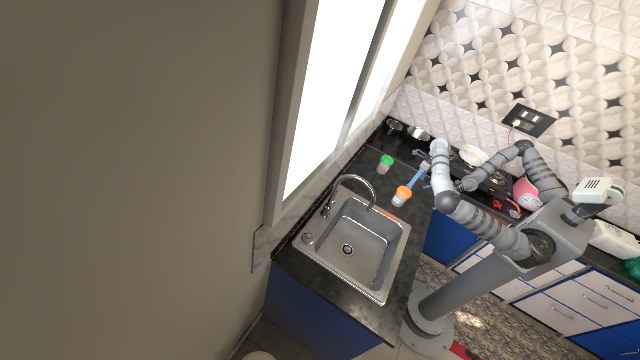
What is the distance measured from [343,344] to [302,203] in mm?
770

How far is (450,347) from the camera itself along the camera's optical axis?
1.813 meters

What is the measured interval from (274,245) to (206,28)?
876 millimetres

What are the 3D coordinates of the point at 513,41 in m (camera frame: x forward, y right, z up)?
(1.535, 1.227, 0.878)

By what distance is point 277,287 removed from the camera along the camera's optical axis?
1.253m

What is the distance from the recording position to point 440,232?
2122 mm

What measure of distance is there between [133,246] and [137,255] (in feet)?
0.083

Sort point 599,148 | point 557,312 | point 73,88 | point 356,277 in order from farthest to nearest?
point 557,312 > point 599,148 > point 356,277 > point 73,88

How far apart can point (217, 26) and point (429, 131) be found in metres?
2.108

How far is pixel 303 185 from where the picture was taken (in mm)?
873

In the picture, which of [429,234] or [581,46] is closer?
[581,46]

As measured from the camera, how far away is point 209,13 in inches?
10.80

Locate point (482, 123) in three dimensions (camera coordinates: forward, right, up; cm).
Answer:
(186.3, 125.1, 43.5)

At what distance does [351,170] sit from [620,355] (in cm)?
249.6

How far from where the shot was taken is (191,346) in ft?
2.598

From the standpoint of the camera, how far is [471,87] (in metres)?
1.774

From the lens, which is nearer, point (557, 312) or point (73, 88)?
point (73, 88)

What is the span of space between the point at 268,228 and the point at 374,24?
72.0 cm

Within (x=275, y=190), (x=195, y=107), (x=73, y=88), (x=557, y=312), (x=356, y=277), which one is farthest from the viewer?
(x=557, y=312)

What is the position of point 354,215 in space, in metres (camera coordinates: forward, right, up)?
(1.560, 0.222, -0.229)

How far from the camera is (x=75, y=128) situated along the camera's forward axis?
0.220 meters

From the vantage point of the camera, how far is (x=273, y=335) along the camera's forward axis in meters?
1.617
